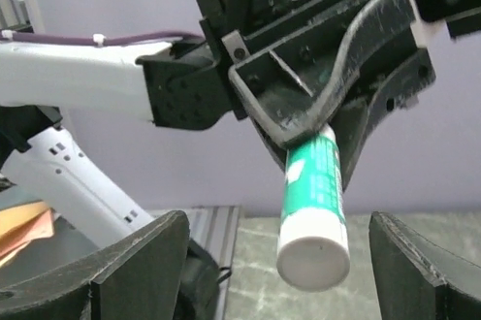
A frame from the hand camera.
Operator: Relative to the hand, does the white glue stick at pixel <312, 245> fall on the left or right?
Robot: right
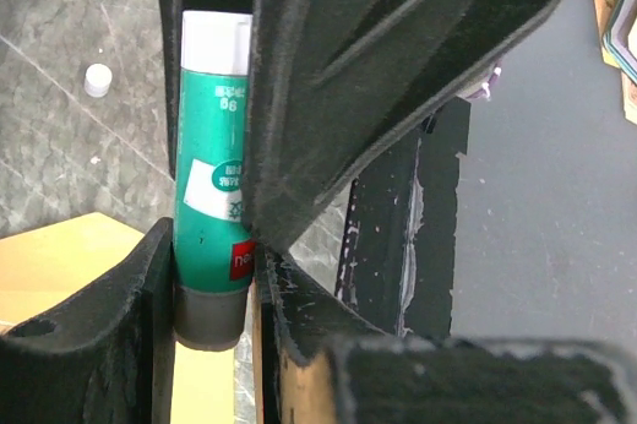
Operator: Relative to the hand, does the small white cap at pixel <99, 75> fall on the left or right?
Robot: left
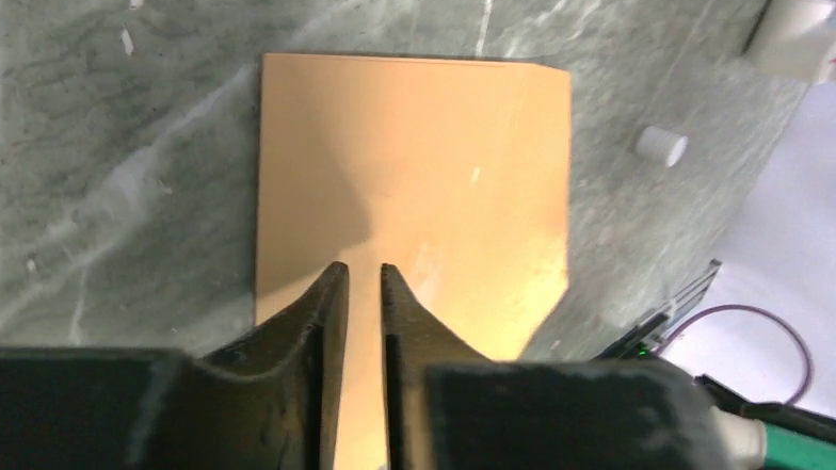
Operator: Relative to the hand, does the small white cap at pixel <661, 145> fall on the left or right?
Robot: right
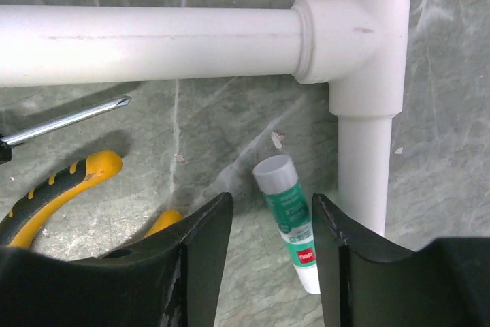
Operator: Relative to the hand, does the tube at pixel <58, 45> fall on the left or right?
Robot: left
